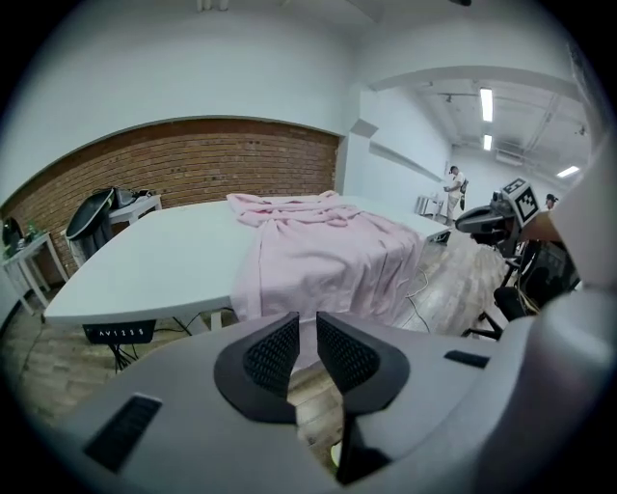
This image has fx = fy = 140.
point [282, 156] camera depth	148.4 centimeters
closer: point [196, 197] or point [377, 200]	point [196, 197]
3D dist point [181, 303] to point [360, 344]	17.9 centimeters
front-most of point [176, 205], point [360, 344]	point [360, 344]
